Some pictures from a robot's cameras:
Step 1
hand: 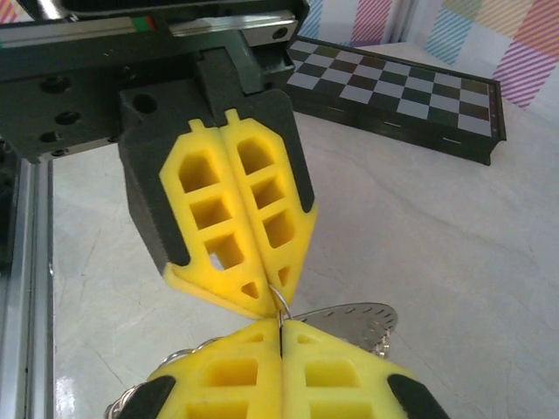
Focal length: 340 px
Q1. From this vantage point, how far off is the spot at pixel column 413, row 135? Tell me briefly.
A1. Depth: 464 millimetres.

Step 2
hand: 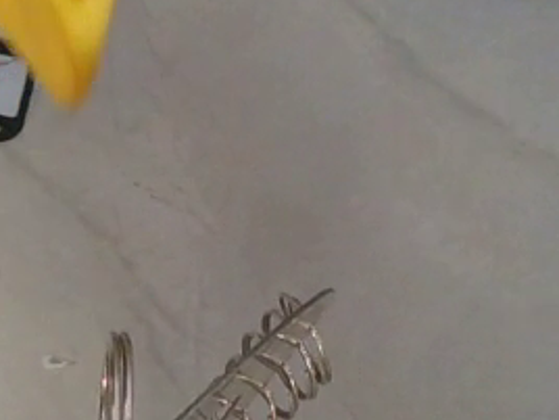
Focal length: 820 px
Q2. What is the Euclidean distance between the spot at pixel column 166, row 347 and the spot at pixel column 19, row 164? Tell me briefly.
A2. 92 millimetres

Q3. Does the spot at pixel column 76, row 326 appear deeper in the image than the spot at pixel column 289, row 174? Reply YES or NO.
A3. NO

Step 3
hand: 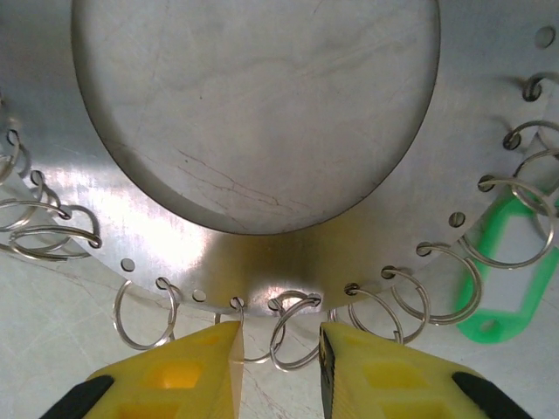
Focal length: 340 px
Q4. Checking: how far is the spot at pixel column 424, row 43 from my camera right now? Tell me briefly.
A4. 79 millimetres.

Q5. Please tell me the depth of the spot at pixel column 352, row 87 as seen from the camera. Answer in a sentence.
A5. The camera is 84 millimetres from the spot at pixel column 352, row 87.

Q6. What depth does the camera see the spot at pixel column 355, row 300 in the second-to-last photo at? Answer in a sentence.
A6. The spot at pixel column 355, row 300 in the second-to-last photo sits about 327 millimetres away.

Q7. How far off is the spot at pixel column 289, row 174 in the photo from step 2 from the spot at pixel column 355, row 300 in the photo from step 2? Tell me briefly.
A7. approx 59 millimetres

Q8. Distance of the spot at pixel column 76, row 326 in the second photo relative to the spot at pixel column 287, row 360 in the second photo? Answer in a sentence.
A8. It's about 78 millimetres.

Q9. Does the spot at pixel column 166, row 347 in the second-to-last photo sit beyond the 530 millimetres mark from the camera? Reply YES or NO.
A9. NO

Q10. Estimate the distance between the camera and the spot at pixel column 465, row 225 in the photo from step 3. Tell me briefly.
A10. 94 millimetres or so.

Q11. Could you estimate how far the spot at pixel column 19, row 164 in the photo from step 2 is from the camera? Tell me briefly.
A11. Maybe 308 millimetres.

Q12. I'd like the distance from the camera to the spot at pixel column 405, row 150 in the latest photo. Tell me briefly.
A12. About 89 millimetres.

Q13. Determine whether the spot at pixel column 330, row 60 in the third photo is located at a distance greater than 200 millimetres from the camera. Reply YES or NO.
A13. NO

